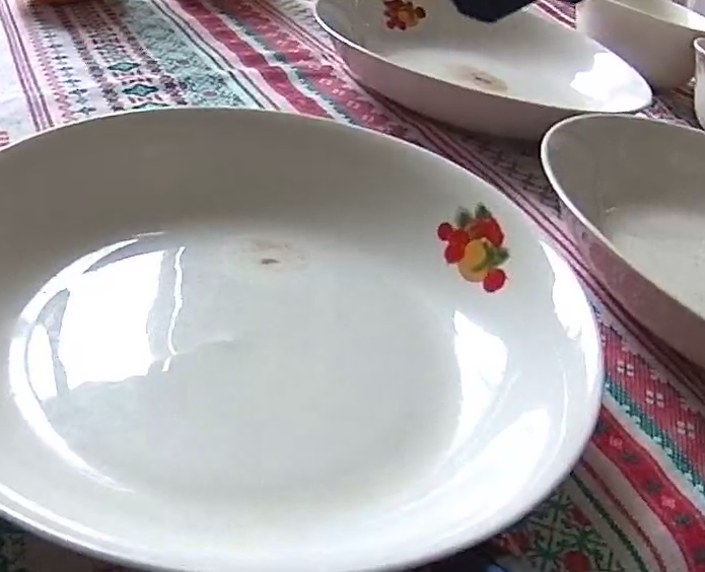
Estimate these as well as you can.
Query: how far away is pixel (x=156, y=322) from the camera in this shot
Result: 19.9 cm
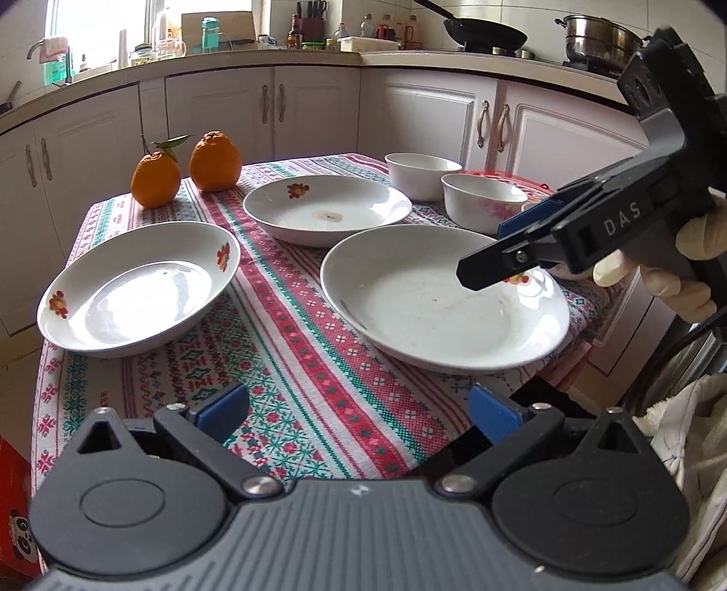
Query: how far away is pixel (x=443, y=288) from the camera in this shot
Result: 26.7 cm
